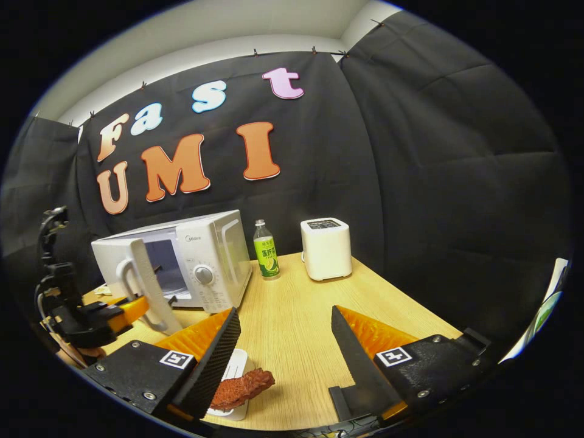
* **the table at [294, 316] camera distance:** 360 mm.
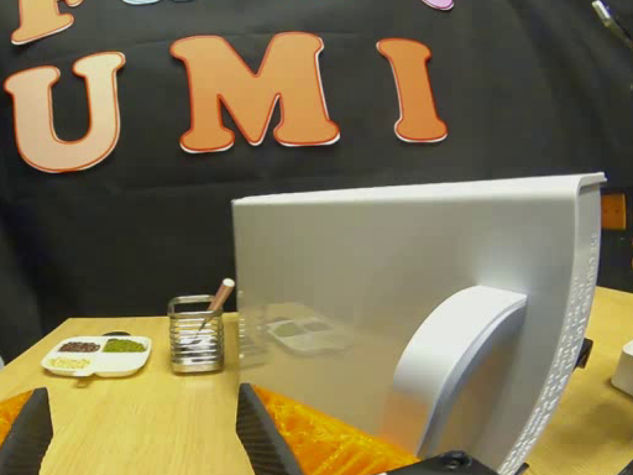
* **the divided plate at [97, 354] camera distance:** 504 mm.
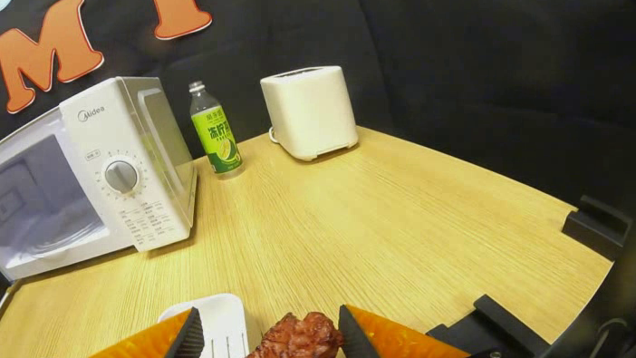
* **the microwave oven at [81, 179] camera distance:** 274 mm.
